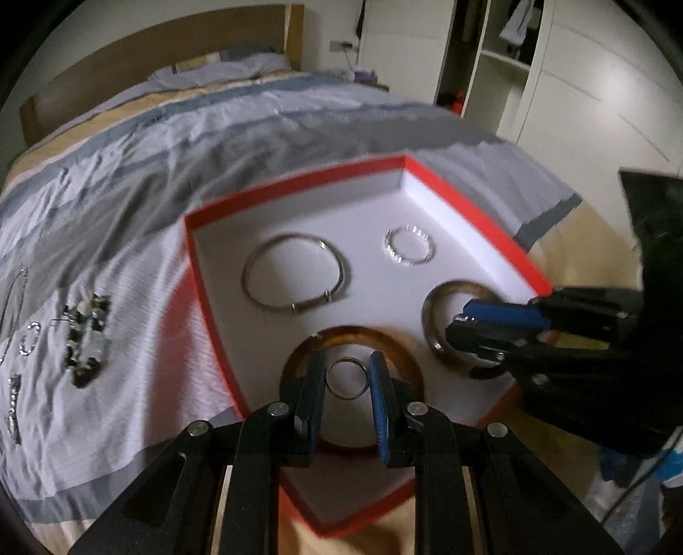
What distance separates the red box located at (477, 217) from the camera? It's 187 millimeters away.
is point (336, 264) closer than 80 millimeters to the camera
Answer yes or no. no
What's the straight distance from point (326, 471) over to the red box located at (477, 217)? Estimated: 203 millimeters.
